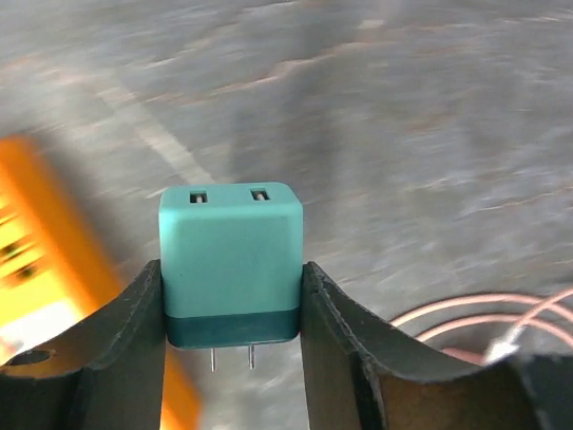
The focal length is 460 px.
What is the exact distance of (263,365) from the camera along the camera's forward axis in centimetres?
21.9

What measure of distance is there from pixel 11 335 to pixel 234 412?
0.114 meters

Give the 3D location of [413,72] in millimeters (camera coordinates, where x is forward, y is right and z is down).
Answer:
(179, 48, -54)

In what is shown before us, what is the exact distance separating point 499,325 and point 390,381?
18.3cm

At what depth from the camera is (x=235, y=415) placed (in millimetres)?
228

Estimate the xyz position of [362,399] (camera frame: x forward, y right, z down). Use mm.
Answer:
(73, 12, 29)

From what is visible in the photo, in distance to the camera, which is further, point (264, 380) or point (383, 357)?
point (264, 380)

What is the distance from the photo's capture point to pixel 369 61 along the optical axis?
17.6 centimetres

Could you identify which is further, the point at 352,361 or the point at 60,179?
the point at 60,179

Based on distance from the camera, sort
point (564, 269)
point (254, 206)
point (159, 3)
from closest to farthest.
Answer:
1. point (254, 206)
2. point (159, 3)
3. point (564, 269)

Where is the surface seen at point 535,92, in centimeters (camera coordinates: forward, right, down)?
(18.6, 9.5, -4.7)

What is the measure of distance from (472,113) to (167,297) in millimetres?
138

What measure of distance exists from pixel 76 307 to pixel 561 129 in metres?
0.203

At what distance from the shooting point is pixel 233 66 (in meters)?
0.172

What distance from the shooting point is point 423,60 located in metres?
0.178

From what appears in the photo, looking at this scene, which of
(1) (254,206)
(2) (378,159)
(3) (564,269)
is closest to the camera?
(1) (254,206)

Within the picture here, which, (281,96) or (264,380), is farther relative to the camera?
(264,380)

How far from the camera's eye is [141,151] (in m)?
0.180

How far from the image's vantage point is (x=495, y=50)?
0.587ft

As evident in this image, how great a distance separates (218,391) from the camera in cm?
22.3

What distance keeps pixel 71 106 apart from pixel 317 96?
9.6cm

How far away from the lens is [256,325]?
131mm

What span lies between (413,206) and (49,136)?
15.2 cm
